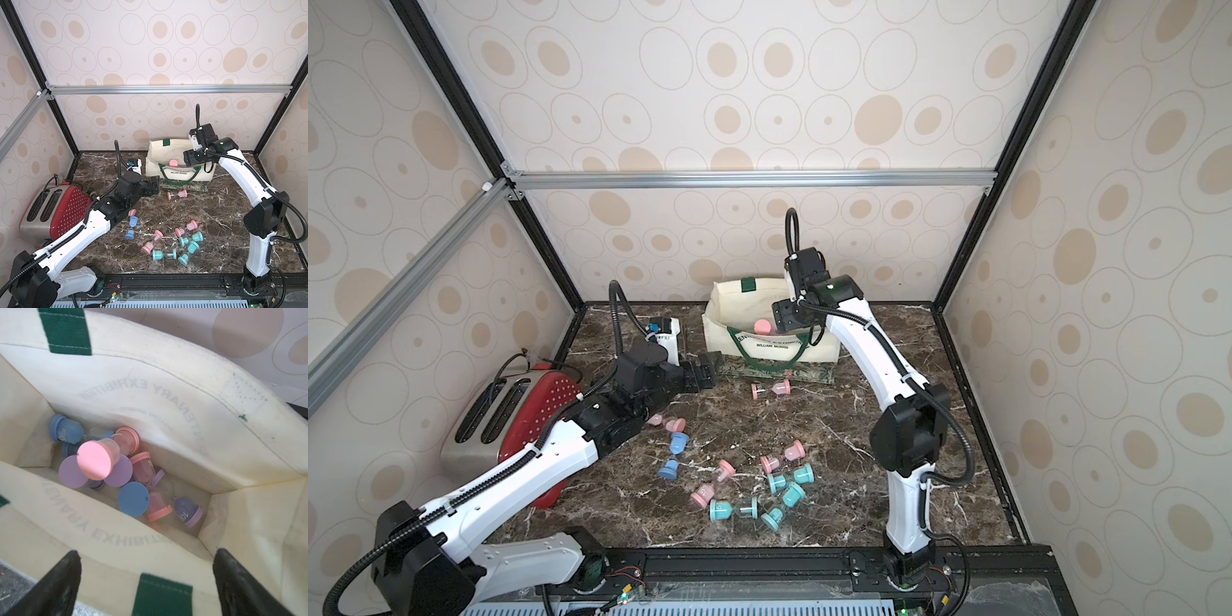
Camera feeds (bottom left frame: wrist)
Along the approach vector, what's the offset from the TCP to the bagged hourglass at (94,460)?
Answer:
10.9 cm forward.
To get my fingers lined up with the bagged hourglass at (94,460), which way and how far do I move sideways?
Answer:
I'd say 5.9 cm to the left.
